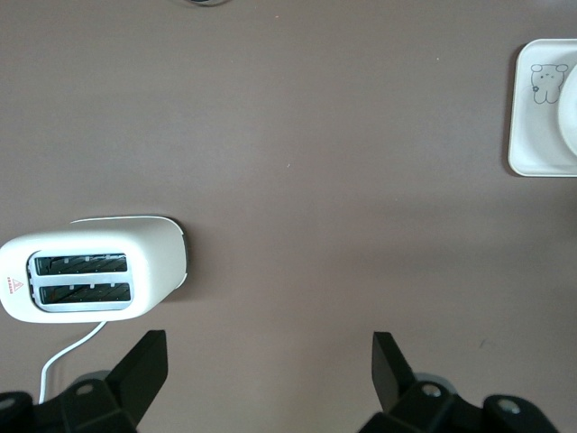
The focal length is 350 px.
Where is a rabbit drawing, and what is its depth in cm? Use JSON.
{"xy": [546, 83], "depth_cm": 57.9}
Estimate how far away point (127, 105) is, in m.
0.601
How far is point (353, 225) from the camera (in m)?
0.619
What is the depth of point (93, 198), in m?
0.623
